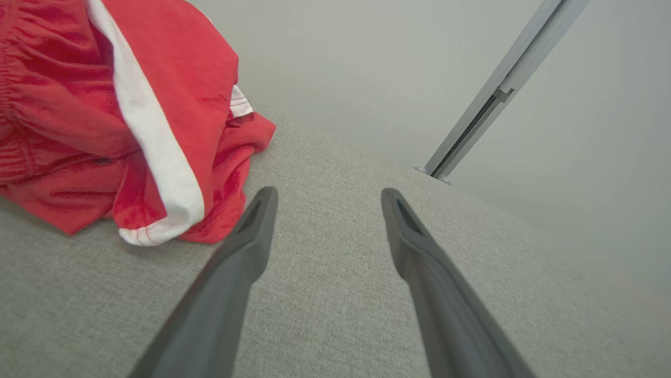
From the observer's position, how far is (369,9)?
22.26 inches

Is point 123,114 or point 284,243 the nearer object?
point 123,114

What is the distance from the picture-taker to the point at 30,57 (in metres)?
0.12

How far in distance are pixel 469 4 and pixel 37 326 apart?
2.378 ft

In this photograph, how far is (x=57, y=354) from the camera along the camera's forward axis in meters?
0.14

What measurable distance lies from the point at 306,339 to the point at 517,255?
0.938 ft

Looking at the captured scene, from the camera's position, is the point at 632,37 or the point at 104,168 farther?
the point at 632,37

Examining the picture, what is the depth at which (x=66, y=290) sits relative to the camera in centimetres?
15.4

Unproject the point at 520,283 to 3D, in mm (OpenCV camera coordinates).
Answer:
(200, 102, 300)

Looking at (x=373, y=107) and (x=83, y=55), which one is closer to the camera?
(x=83, y=55)

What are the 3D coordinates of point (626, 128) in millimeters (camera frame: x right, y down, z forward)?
(679, -140, 606)

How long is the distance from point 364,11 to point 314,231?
52.8cm

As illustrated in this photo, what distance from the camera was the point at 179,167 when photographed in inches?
6.35

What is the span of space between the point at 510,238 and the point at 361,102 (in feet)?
1.49

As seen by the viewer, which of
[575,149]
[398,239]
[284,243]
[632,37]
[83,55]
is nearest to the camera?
[398,239]

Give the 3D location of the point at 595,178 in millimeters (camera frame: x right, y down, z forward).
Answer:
(667, -26, 685)

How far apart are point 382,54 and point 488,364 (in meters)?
0.66

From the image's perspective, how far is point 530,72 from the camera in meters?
0.58

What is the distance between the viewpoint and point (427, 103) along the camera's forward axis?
2.152 feet

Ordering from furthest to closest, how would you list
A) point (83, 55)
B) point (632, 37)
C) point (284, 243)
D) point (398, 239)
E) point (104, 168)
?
point (632, 37) > point (284, 243) > point (104, 168) > point (83, 55) > point (398, 239)

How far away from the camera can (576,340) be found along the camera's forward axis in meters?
0.27

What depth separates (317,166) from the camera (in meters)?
0.33

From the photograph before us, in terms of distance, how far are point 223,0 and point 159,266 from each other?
2.125 feet
